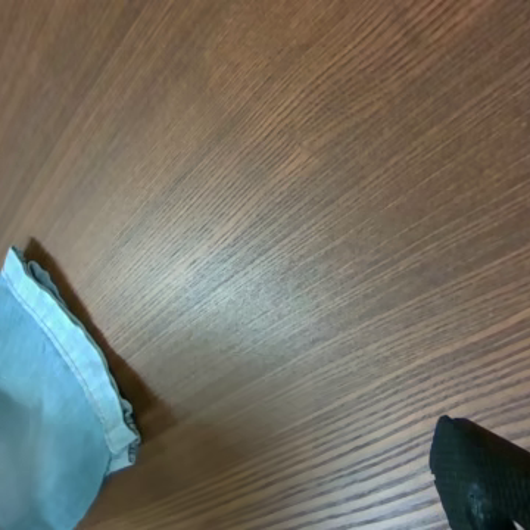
Input: Along the approach direction, how far is the blue garment @ [22, 376] past the fingertips?
[A] 54.2 cm
[B] 29.2 cm
Output: [B]
Input: Which way should the end effector shift to line up with the blue garment @ [22, 376], left or right?
[A] left
[B] right
Output: [A]
